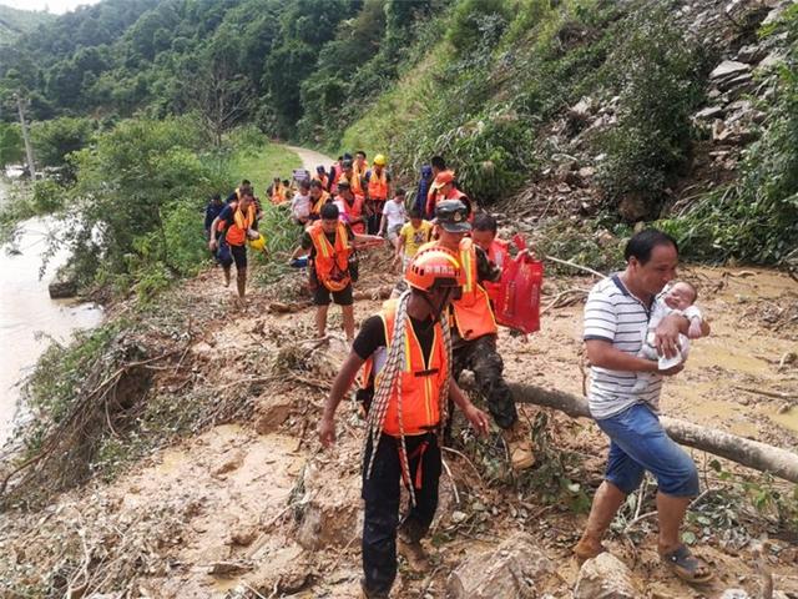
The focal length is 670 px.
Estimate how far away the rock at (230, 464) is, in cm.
521.5
